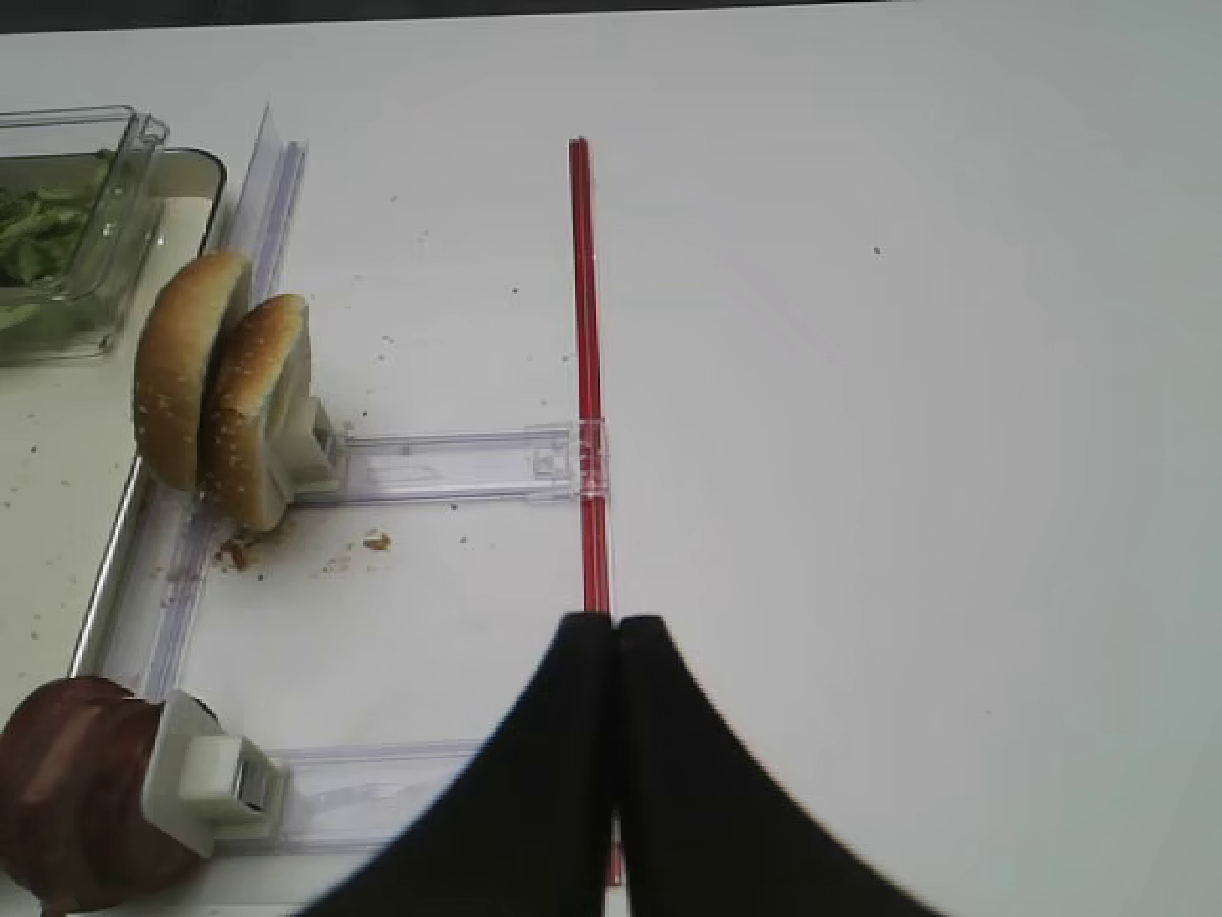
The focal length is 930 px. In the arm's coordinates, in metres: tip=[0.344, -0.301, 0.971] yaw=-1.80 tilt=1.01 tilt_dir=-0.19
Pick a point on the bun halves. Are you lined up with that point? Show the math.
Bun halves: pixel (220, 409)
Spot straight below the gripper: (648, 910)
Offset right in the picture ≈ -0.139 m
Offset up in the picture ≈ 0.139 m
Picture right, in the arm's axes = (cos(yaw), sin(yaw)) = (cos(-1.80), sin(-1.80)) = (-0.227, -0.974)
Picture up, in the arm's axes = (-sin(yaw), cos(yaw)) = (0.974, -0.227)
Move = offset right × picture right + offset up × picture up = -0.139 × (-0.227, -0.974) + 0.139 × (0.974, -0.227) = (0.167, 0.104) m
Goal = tip + move = (0.344, -0.301) + (0.167, 0.104) = (0.511, -0.197) m
Length of the move = √(0.167² + 0.104²) = 0.197 m
Lined up (within 0.02 m)? 0.197 ≥ 0.02, so no
